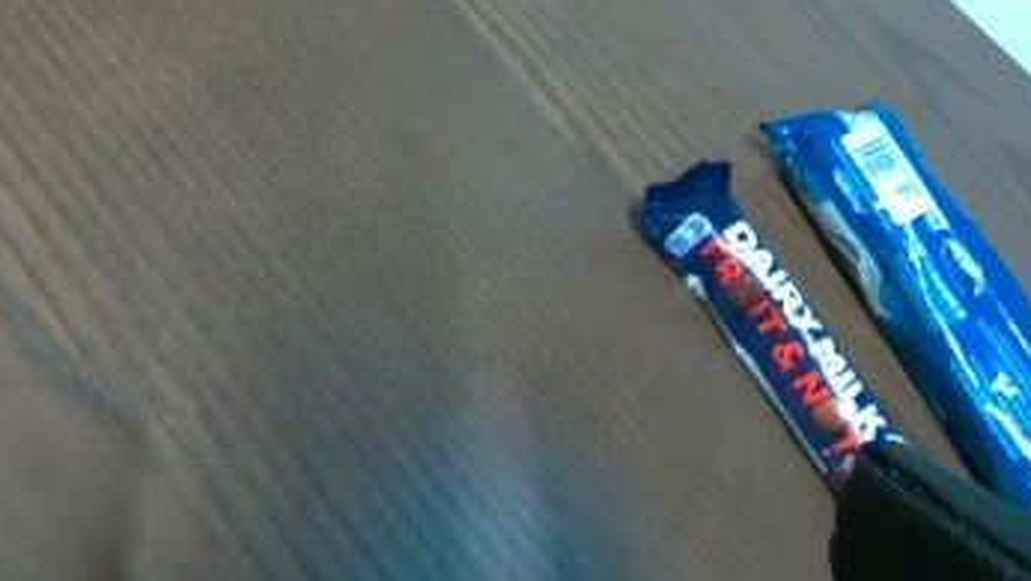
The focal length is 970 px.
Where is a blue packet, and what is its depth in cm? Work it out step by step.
Pixel: (919, 260)
Endpoints: (907, 367), (1023, 294)
Span in the image = √((1023 − 907)² + (367 − 294)²) = 137 px
Actual span ≈ 4.6 cm
Distance from the camera = focal length × actual span ÷ span in the image = 970 × 4.6 ÷ 137 = 32.6 cm
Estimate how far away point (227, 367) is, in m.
0.233
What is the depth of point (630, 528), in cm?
25.7
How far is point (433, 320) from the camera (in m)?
0.267
